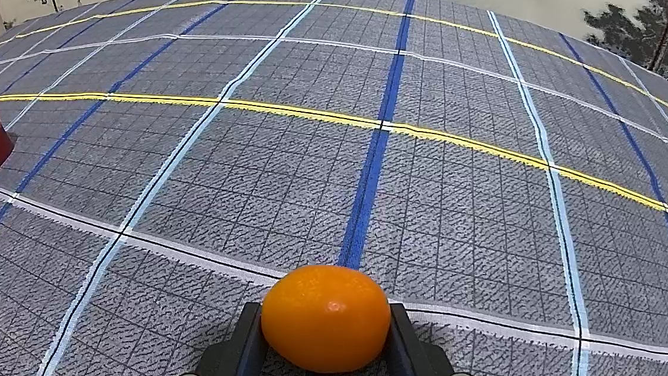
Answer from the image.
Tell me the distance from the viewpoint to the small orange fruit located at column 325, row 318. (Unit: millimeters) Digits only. 96
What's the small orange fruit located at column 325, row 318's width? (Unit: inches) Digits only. 1.5
